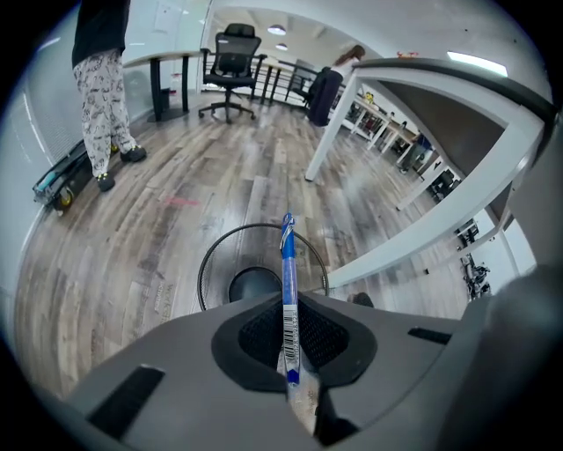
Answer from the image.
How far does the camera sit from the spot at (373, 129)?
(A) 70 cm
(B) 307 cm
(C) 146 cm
B
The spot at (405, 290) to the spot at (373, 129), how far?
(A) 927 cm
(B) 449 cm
B
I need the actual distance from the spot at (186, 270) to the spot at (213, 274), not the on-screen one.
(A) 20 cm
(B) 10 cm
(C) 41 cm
B
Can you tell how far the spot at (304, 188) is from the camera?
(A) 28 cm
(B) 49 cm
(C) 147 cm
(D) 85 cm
D
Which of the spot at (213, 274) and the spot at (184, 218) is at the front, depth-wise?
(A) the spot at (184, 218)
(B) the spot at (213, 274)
B
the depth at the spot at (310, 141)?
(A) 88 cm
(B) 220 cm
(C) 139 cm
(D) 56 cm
C
